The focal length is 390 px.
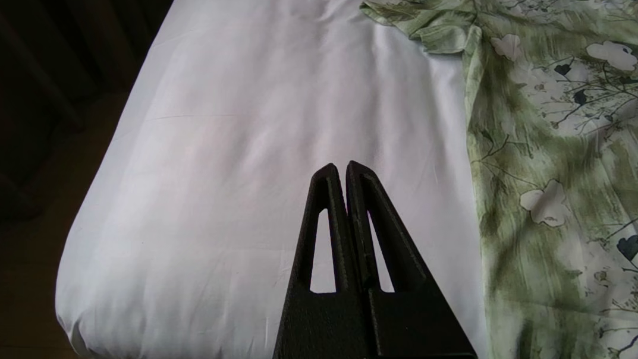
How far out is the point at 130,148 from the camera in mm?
371

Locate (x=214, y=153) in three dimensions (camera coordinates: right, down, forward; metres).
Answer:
(-0.102, -0.024, 0.375)

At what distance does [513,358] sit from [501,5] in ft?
1.482

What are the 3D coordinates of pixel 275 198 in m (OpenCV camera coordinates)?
(-0.040, 0.017, 0.348)

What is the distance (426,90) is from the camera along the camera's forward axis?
0.437m

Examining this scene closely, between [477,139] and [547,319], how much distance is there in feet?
0.546

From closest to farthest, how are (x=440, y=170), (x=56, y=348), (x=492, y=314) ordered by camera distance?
(x=492, y=314), (x=440, y=170), (x=56, y=348)

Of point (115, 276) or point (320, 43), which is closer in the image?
point (115, 276)

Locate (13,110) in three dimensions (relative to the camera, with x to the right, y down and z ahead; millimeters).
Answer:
(-890, -202, 1107)

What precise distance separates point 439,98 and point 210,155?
25.0 centimetres

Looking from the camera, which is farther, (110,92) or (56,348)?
(110,92)

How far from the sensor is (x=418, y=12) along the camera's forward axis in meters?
0.514

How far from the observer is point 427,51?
473mm

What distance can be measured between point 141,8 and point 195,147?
5.079 feet

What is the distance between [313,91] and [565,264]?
0.938ft

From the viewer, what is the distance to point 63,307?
1.010ft

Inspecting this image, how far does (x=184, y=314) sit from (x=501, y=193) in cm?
28.3

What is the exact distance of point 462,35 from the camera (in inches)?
17.83

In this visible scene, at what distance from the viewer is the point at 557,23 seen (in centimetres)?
49.3

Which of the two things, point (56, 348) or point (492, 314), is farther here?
point (56, 348)

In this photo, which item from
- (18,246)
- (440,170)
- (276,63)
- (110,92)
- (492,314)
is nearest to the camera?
(492,314)

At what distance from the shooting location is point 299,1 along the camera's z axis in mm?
544

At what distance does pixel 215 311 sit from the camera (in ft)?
0.983
